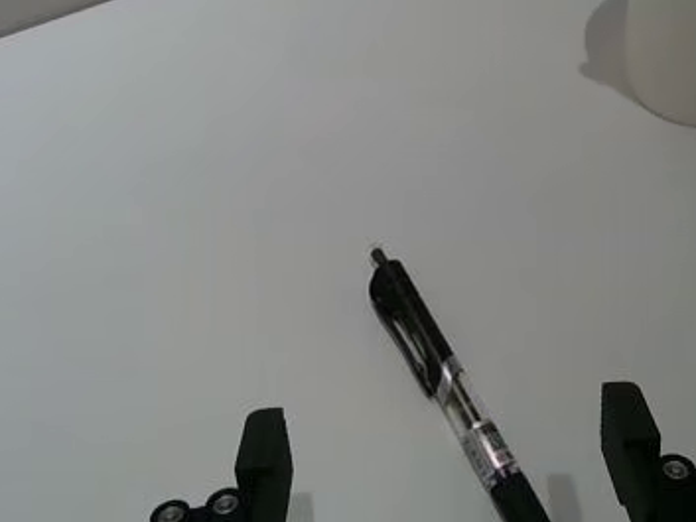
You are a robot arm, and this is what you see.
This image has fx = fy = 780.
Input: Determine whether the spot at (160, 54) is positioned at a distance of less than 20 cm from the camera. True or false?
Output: False
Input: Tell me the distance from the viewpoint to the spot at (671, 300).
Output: 27.2 cm
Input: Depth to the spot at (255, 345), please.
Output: 27.6 cm
